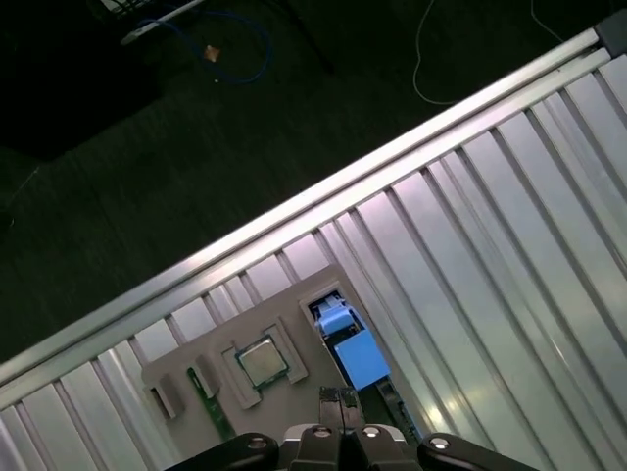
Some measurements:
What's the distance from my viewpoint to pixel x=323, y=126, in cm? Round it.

119 cm

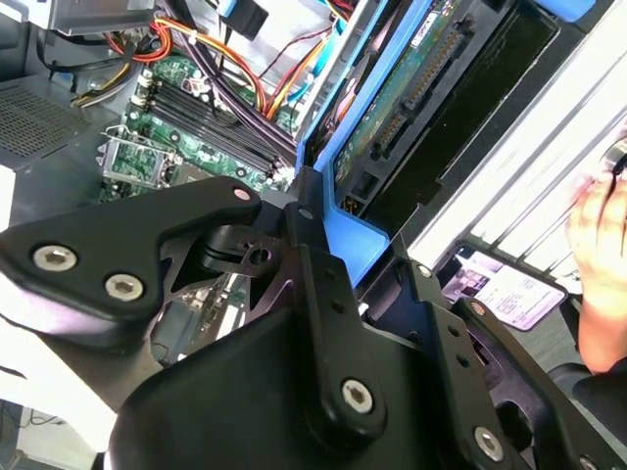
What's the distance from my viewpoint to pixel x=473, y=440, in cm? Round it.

7 cm

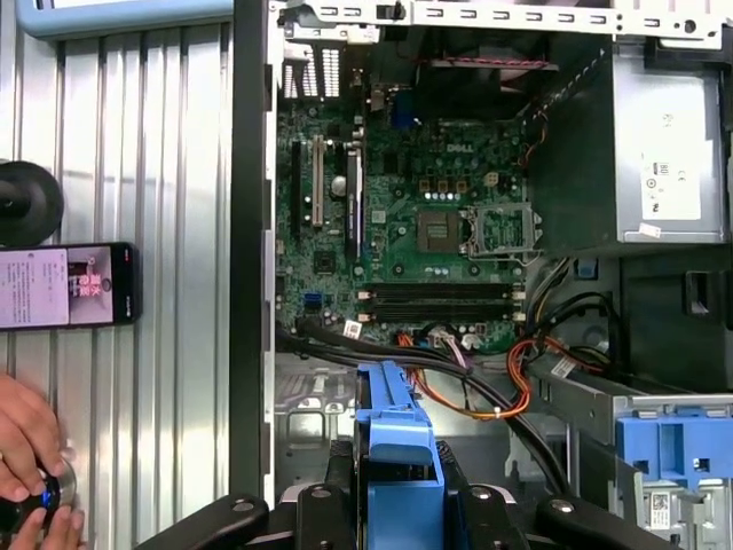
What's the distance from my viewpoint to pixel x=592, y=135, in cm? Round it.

34 cm

